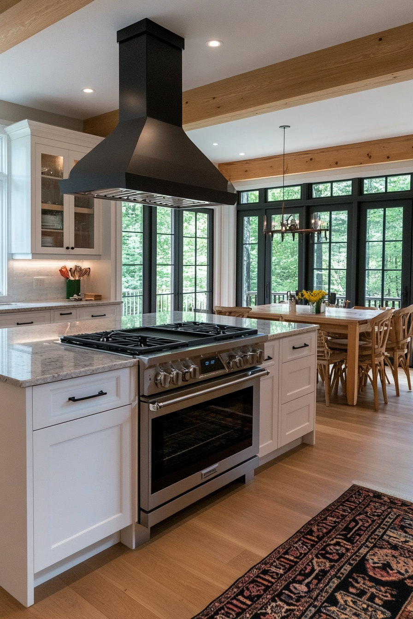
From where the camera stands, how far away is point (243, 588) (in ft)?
6.50

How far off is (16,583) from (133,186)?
188cm

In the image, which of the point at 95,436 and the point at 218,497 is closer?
the point at 95,436

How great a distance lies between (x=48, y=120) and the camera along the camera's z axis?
505cm

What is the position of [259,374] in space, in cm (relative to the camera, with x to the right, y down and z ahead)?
(31, 39, 288)

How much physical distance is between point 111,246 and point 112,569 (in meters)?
3.74

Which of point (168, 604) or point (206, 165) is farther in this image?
point (206, 165)

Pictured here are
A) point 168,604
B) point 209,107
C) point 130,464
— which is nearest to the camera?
point 168,604

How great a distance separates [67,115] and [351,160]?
142 inches

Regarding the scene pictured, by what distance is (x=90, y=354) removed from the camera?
7.47 feet

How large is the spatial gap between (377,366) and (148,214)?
344 centimetres

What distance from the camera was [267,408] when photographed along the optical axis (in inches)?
121

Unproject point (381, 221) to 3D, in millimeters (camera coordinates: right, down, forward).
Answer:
(2370, -1187, 6578)

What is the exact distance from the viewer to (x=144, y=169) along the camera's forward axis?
8.90ft

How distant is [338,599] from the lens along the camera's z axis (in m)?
1.92

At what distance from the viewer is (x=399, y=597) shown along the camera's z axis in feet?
6.34

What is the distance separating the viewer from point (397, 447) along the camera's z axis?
11.7 feet

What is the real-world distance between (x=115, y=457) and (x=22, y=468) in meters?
0.44

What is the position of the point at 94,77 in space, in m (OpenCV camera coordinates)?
(-0.93, -1.92, 4.02)

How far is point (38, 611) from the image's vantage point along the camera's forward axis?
1.84 metres

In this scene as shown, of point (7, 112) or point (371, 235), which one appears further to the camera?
point (371, 235)

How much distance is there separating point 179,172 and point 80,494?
1.88 meters

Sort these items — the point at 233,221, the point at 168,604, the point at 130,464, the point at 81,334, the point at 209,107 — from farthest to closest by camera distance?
the point at 233,221
the point at 209,107
the point at 81,334
the point at 130,464
the point at 168,604
